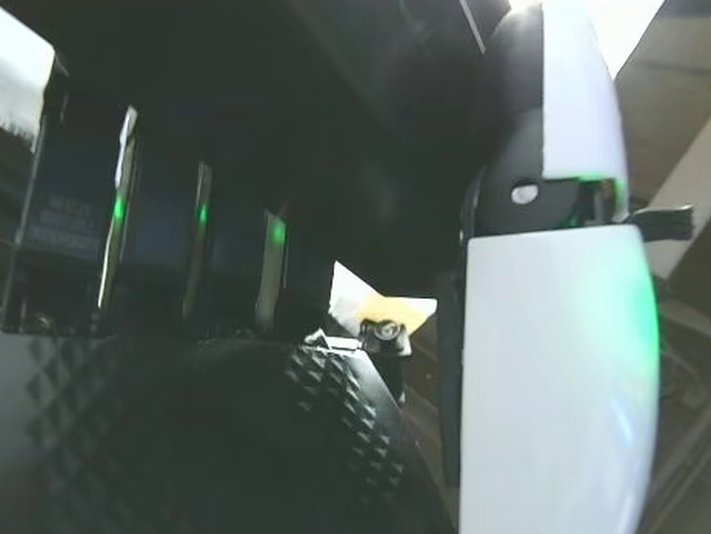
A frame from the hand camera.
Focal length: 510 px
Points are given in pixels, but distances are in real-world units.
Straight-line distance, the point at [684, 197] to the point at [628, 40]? 1.11 m.
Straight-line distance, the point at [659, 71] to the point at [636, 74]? 0.07 m.
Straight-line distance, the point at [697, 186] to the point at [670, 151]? 0.16 m.
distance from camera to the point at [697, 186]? 1.66 m.
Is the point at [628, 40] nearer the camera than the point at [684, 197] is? Yes.
